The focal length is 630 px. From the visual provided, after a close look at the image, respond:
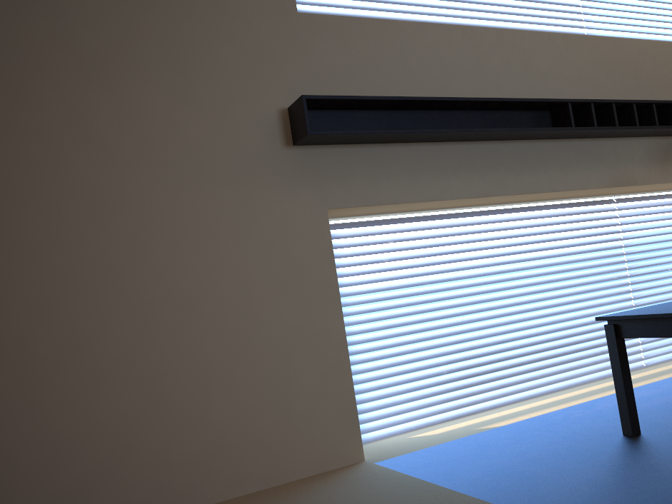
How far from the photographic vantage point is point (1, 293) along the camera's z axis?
9.17 feet

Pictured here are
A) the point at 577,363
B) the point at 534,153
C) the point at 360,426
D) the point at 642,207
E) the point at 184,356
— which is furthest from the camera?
the point at 642,207

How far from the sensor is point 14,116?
2.92 meters

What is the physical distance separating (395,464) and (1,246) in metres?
2.16

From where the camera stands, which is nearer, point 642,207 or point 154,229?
point 154,229

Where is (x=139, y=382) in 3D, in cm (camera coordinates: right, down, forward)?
(-93, 62, 299)

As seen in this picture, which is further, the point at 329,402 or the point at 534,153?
the point at 534,153

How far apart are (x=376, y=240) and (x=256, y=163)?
1.04 metres

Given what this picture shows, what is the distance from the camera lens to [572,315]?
4.71m

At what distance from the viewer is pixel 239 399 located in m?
3.18

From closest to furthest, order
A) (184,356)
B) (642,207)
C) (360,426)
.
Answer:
1. (184,356)
2. (360,426)
3. (642,207)

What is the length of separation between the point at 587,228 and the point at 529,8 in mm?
1761

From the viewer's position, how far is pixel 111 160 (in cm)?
307

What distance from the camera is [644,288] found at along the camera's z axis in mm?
5067

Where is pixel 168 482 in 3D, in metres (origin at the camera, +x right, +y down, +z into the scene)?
(-0.79, 1.09, 2.98)

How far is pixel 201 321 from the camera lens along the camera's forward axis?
3.16 meters

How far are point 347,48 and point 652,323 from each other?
2.23m

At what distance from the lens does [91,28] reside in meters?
3.12

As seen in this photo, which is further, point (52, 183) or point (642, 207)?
point (642, 207)

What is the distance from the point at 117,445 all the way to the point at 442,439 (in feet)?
5.86

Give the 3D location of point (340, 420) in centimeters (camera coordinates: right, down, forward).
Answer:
(3, 91, 340)

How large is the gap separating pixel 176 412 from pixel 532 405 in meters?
2.39

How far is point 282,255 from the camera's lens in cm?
339
